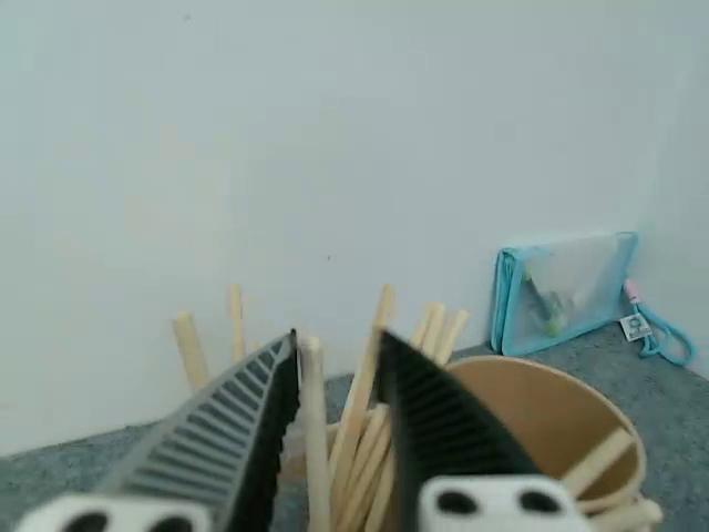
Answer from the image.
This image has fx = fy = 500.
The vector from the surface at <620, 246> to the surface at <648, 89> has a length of 17.0 cm.
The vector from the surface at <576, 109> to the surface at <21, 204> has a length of 45.7 cm.
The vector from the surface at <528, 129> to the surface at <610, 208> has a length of 18.9 cm.
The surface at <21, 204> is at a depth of 28.8 cm.
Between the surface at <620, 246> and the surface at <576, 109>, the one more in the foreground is the surface at <576, 109>.
